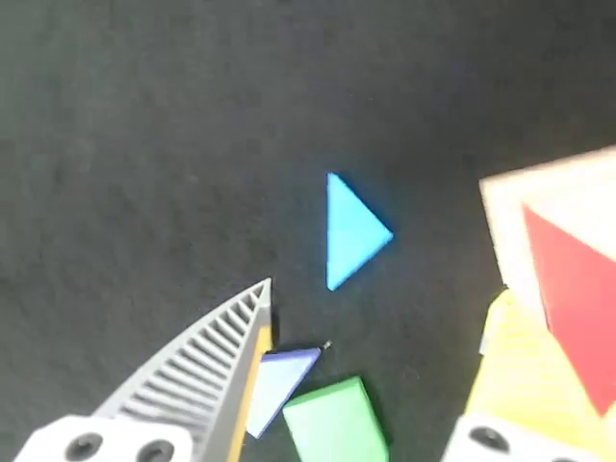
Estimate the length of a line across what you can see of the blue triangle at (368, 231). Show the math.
True size ≈ 2.6 cm
Opposite edges: (326, 231), (392, 231)
Apparent size = 392 - 326 = 66 px
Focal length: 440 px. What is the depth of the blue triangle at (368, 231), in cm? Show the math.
Distance = focal length × true size / apparent size = 440 × 2.6 / 66 = 17.3 cm
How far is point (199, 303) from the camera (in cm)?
19.4
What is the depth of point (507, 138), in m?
0.17
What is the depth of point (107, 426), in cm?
7.3
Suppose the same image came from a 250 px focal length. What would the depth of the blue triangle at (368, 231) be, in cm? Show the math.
Distance = focal length × true size / apparent size = 250 × 2.6 / 66 = 9.8 cm
